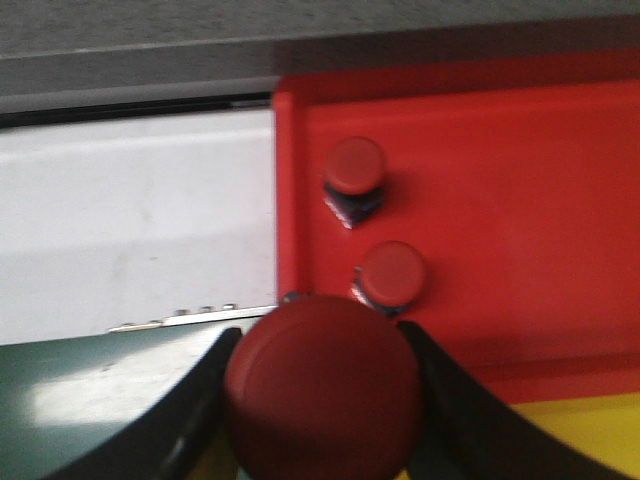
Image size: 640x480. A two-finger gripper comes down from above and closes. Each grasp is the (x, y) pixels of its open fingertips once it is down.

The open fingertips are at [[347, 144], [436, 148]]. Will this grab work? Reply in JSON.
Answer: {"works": false, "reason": "slips"}

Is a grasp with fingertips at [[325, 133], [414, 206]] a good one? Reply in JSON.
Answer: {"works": true}

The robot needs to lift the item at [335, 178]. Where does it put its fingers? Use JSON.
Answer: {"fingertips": [[309, 181], [399, 185]]}

